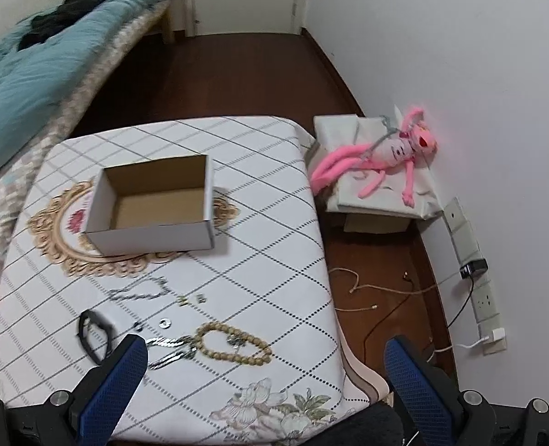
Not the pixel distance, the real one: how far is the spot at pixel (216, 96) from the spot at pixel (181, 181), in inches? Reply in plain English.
The distance is about 43.4 inches.

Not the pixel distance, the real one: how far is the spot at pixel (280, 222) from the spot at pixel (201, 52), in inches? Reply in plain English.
The distance is about 71.3 inches.

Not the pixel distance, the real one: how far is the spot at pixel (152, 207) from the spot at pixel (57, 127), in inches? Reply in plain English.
The distance is about 18.0 inches.

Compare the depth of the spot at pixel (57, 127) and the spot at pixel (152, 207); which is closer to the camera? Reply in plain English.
The spot at pixel (152, 207) is nearer the lens.

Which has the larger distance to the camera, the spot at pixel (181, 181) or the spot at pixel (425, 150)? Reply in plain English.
My answer is the spot at pixel (425, 150).

